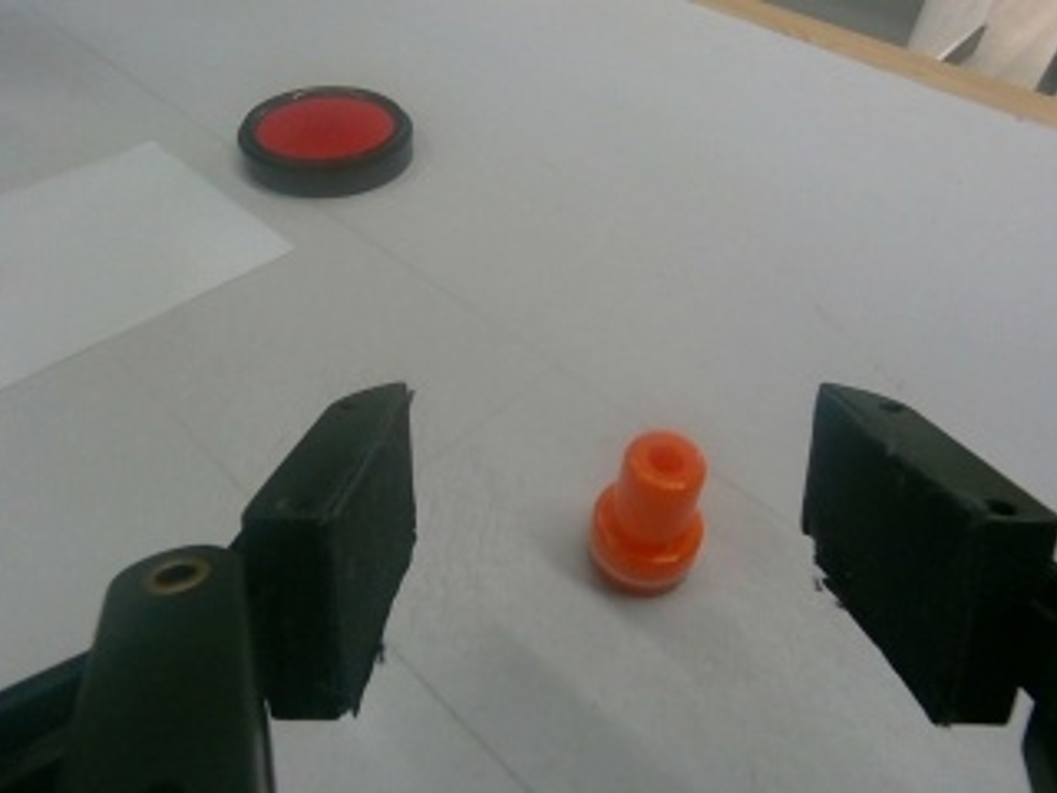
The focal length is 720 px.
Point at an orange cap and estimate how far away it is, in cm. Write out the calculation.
Pixel: (649, 520)
Opposite edges: (597, 509), (699, 514)
Apparent span = √((699 - 597)² + (514 - 509)²) = 102 px
Physical span ≈ 2.4 cm
Depth = focal length · physical span / apparent span = 720 · 2.4 / 102 = 16.9 cm
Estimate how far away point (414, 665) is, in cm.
15.8
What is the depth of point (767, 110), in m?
0.348
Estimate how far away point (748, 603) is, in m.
0.173
